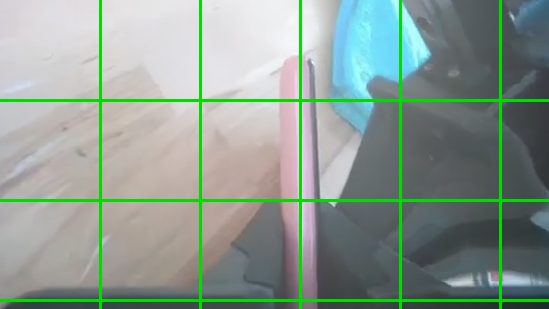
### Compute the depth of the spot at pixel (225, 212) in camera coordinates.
11.5cm

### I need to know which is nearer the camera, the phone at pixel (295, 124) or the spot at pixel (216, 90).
the phone at pixel (295, 124)

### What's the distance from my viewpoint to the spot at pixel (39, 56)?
9.1cm

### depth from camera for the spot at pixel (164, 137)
10.8cm

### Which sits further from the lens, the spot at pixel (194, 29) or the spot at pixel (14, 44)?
the spot at pixel (194, 29)

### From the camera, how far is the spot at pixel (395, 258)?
7.0cm

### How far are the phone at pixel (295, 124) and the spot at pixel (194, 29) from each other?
6.4cm

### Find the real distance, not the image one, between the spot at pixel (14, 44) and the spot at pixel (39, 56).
0.6cm

